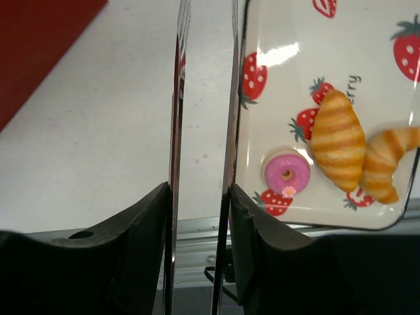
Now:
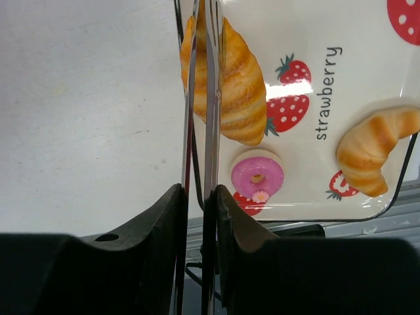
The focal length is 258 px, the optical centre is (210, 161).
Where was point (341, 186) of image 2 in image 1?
[357, 195]
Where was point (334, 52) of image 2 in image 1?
[355, 80]
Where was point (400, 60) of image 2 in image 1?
[404, 91]
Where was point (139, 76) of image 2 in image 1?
[201, 80]
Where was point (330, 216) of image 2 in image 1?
[346, 224]
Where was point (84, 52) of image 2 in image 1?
[163, 57]
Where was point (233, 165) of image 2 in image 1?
[268, 160]
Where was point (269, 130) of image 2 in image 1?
[299, 137]
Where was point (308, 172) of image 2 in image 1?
[328, 179]
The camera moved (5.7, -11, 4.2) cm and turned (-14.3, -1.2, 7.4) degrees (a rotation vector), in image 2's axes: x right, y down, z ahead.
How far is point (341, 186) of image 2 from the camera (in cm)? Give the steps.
In image 1: (357, 195)
Lens distortion: small
Corrected for the turn = (357, 195) rotated by (14.3, 1.2, -7.4) degrees = (364, 110)
Parallax in y = 110 - 186 = -76 px
Pixels from centre = 110 - 161 = -51 px
Depth = (focal length × move down - pixels from centre × move ahead) / parallax = (258 × (-11) - (-51) × 4.2) / (-76) = (-2838 - (-214.2)) / (-76) = -2623.8 / (-76) = 34.5 cm
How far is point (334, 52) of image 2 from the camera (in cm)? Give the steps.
In image 1: (355, 80)
Lens distortion: small
Corrected for the turn = (355, 80) rotated by (14.3, 1.2, -7.4) degrees = (364, -22)
Parallax in y = -22 - 52 = -74 px
Pixels from centre = -22 - 161 = -183 px
Depth = (focal length × move down - pixels from centre × move ahead) / parallax = (258 × (-11) - (-183) × 4.2) / (-74) = (-2838 - (-768.6)) / (-74) = -2069.4 / (-74) = 28.0 cm
